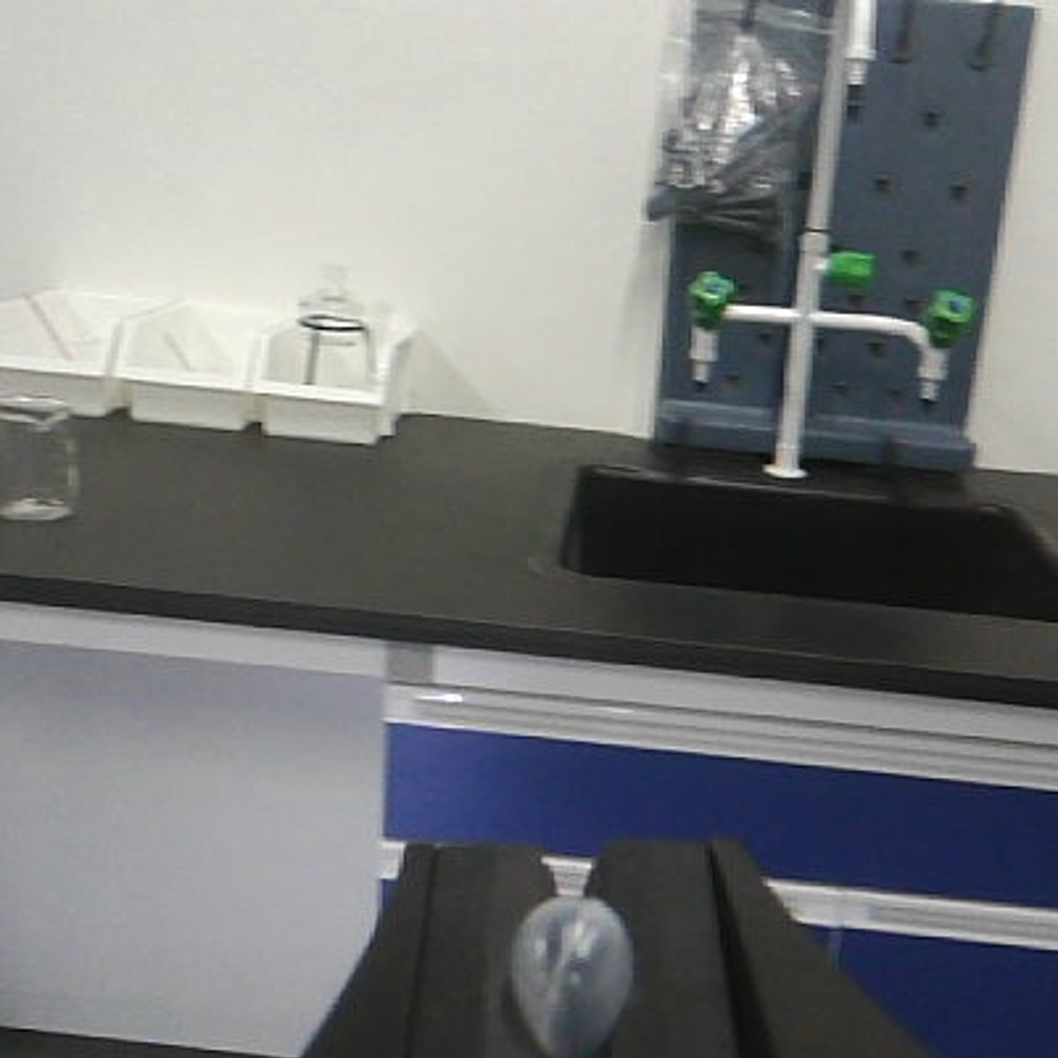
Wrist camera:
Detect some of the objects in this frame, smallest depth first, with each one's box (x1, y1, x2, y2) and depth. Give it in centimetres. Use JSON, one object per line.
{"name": "white plastic tray", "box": [253, 317, 414, 443], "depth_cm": 148.0}
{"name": "clear plastic bag", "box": [646, 0, 828, 240], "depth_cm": 150.4}
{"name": "blue pegboard", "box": [657, 0, 1034, 470], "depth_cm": 154.1}
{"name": "white plastic tray", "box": [116, 301, 282, 430], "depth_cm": 165.8}

